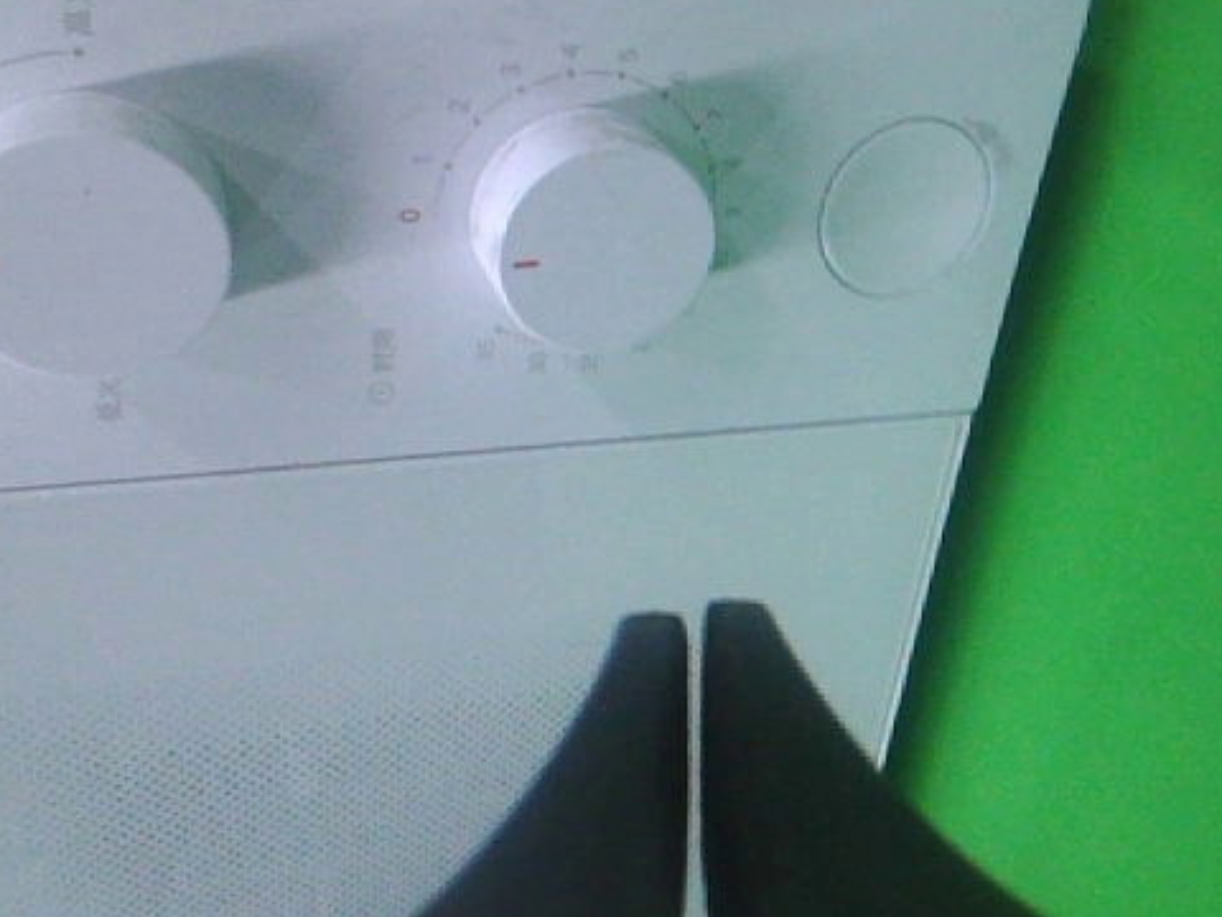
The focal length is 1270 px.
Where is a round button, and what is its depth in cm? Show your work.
Location: (907, 199)
Edges: (905, 120), (905, 294)
Size in pixels = 294 - 120 = 174 px
Real size ≈ 3.3 cm
Distance from the camera = focal length * real size / size in pixels = 1270 * 3.3 / 174 = 24.1 cm
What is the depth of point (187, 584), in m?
0.224
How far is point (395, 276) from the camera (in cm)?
20.4
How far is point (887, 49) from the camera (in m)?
0.212
